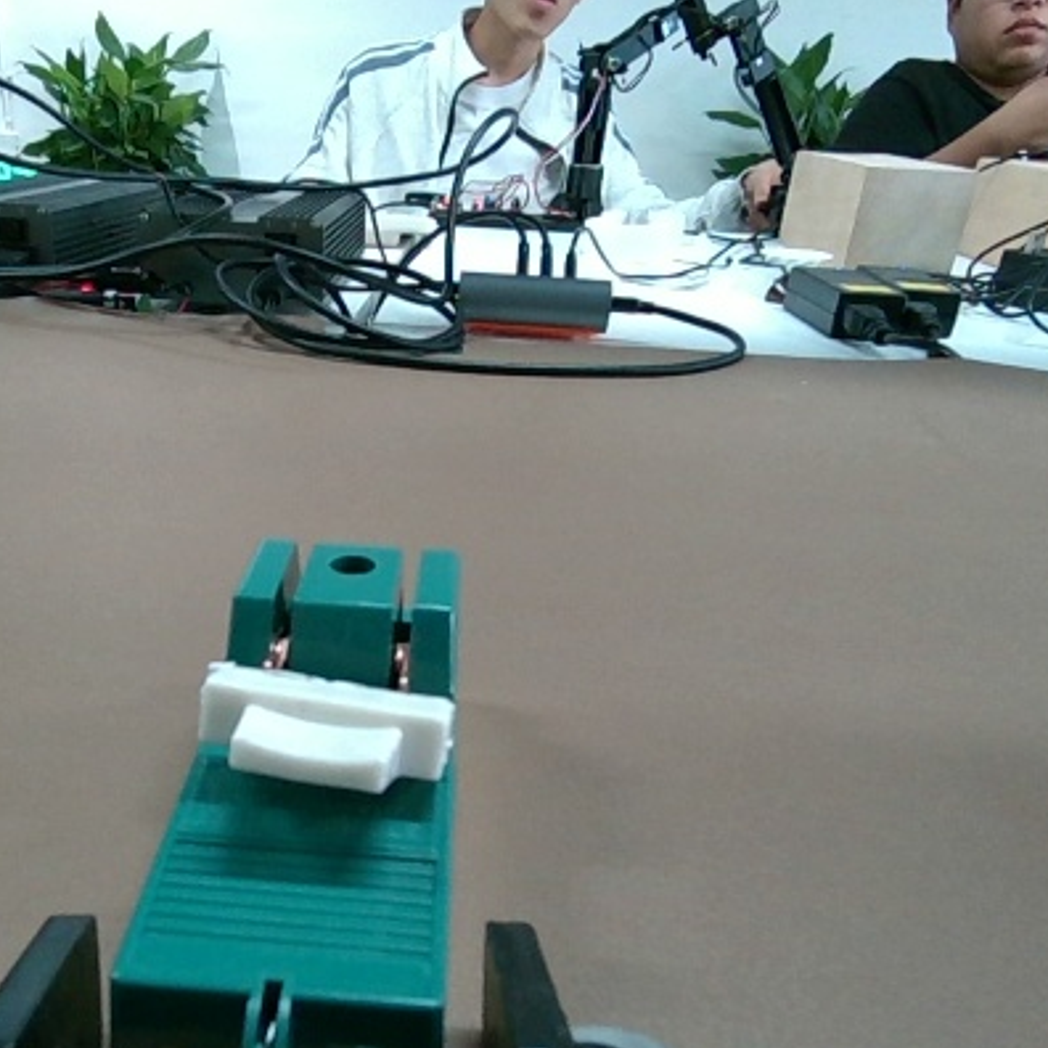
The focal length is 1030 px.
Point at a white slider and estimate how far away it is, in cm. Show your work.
Location: (295, 726)
Endpoints: (201, 711), (449, 753)
Apparent size = sqrt((449 - 201)^2 + (753 - 711)^2) = 252 px
True size: about 3.8 cm
Depth = focal length * true size / apparent size = 1030 * 3.8 / 252 = 15.5 cm
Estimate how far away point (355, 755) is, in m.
0.14
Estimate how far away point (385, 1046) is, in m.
0.13
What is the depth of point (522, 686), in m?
0.25
